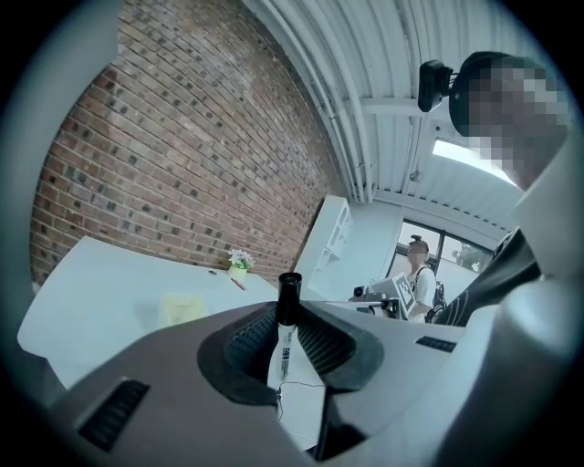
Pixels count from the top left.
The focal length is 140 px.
does the camera sit more than 3.3 meters from point [350, 147]
Yes or no? no
How much distance separates the camera from point [393, 139]? A rough figure will do. 1.4 meters
What's the 3D distance the black cap at pixel [289, 299] to point [321, 260]? A rough figure will do. If something is missing from the image, reply n/a. 1.6 meters
